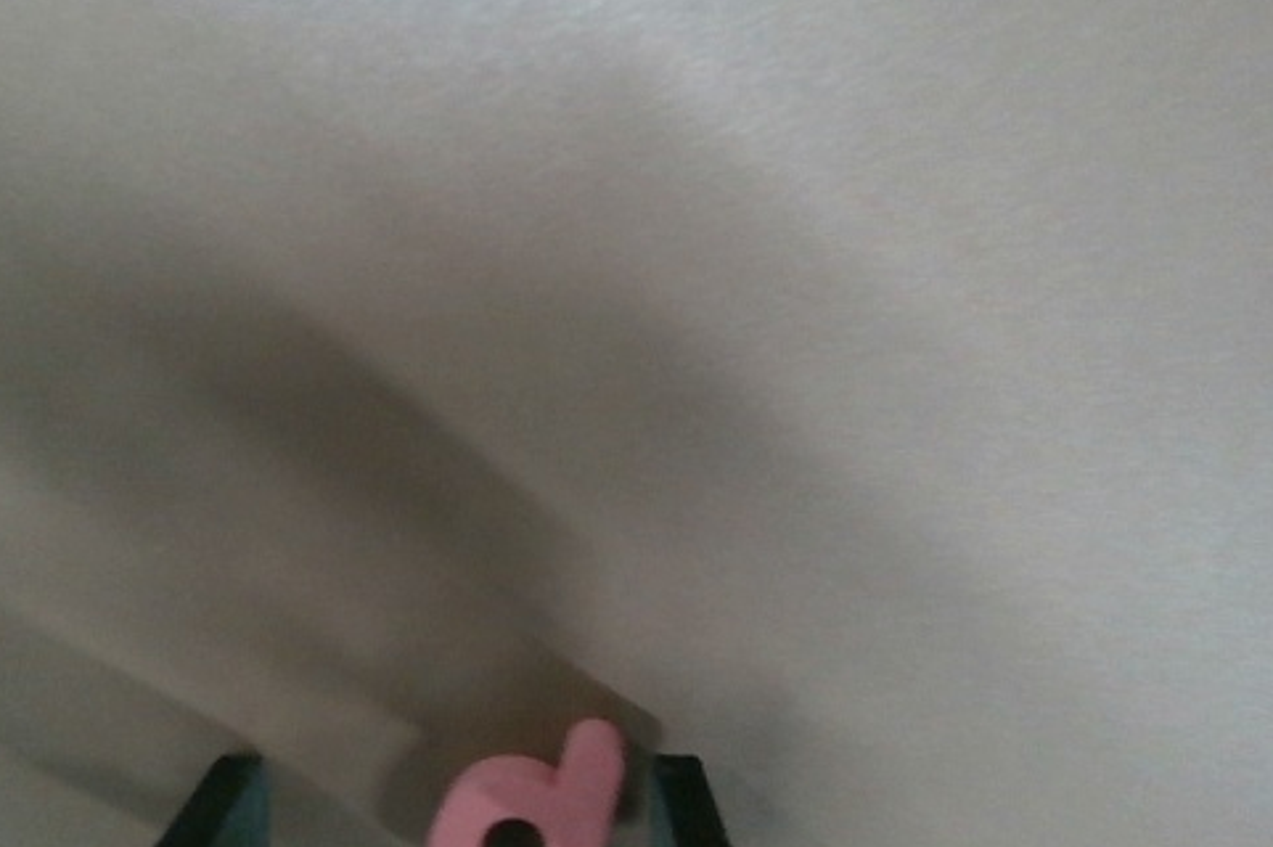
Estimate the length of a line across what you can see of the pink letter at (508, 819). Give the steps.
Physical size ≈ 2.3 cm
Endpoints: (442, 803), (604, 842)
Size in the image = √((604 - 442)² + (842 - 803)²) = 167 px
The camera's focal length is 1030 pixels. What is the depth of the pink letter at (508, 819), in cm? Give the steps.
Depth = focal length · physical size / size in the image = 1030 · 2.3 / 167 = 14.2 cm
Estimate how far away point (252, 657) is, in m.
0.144
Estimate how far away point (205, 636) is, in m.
0.143
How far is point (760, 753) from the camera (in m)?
0.154
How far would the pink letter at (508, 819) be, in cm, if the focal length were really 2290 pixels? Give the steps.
Depth = focal length · physical size / size in the image = 2290 · 2.3 / 167 = 31.5 cm
